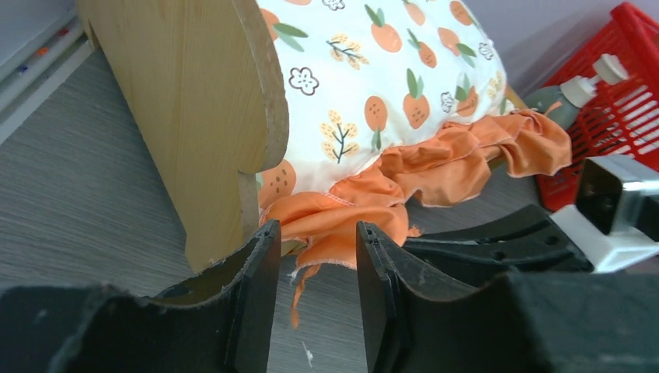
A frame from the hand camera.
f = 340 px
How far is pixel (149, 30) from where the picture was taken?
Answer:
The depth is 20.3 centimetres.
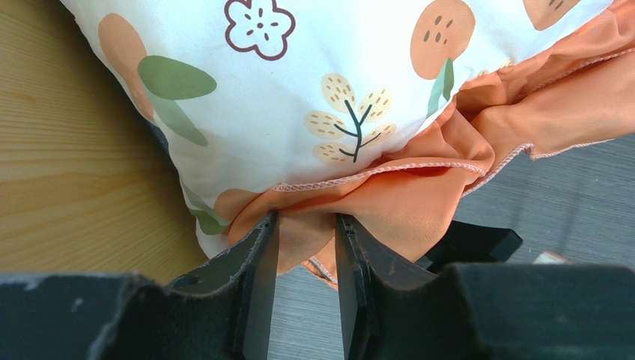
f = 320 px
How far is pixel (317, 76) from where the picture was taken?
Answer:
The depth is 12.1 centimetres.
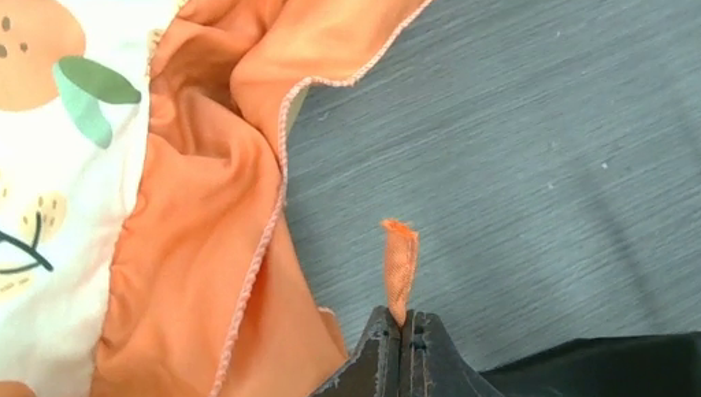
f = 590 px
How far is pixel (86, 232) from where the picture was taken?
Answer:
The depth is 18.7 centimetres.
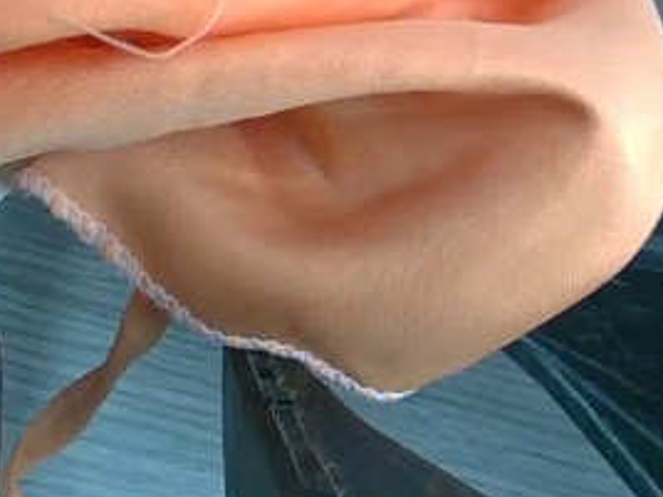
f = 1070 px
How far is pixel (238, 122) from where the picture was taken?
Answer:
The depth is 11.4 centimetres.
